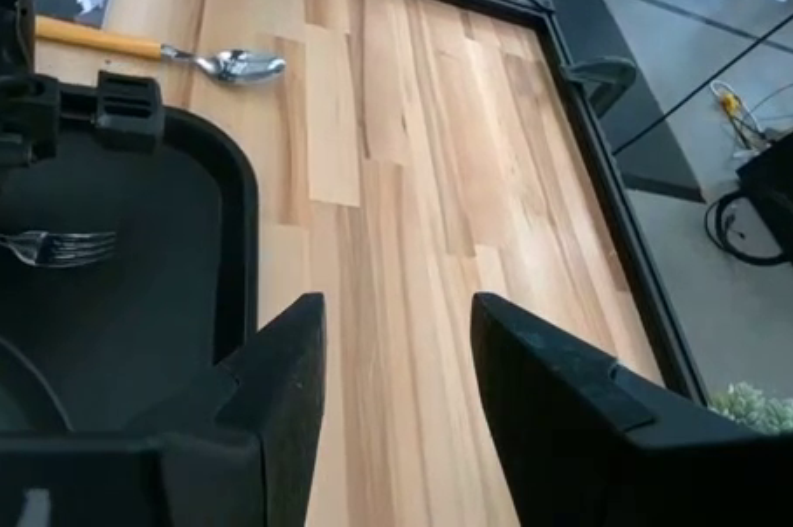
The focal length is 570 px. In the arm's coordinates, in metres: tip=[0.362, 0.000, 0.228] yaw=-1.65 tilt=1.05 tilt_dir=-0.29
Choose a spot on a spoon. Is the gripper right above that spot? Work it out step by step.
Spoon: pixel (217, 65)
Going straight down, the gripper lands at: (209, 521)
Gap right in the image: about -0.047 m
Gap up in the image: about 0.334 m
Image right, in the arm's axes = (cos(yaw), sin(yaw)) = (cos(-1.65), sin(-1.65)) = (-0.079, -0.997)
Image up, in the arm's axes = (-sin(yaw), cos(yaw)) = (0.997, -0.079)
Move = gap right * image right + gap up * image up = -0.047 * (-0.079, -0.997) + 0.334 * (0.997, -0.079) = (0.337, 0.020) m
Goal = tip + move = (0.362, 0.000) + (0.337, 0.020) = (0.699, 0.020) m
Distance to move = sqrt(0.337^2 + 0.020^2) = 0.338 m
Lined up (within 0.02 m)? 0.338 >= 0.02, so no
